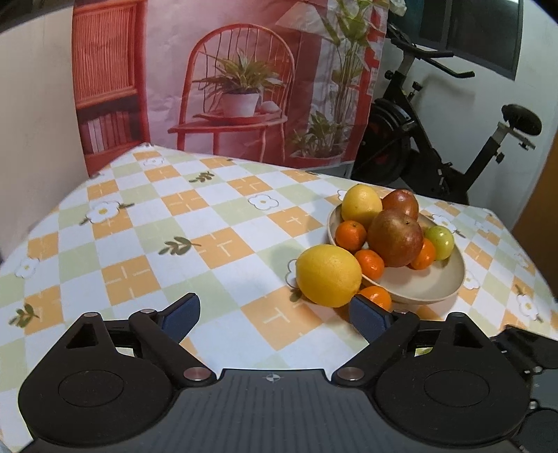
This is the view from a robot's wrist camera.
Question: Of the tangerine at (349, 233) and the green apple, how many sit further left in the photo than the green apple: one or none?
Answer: one

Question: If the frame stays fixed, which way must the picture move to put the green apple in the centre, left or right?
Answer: left

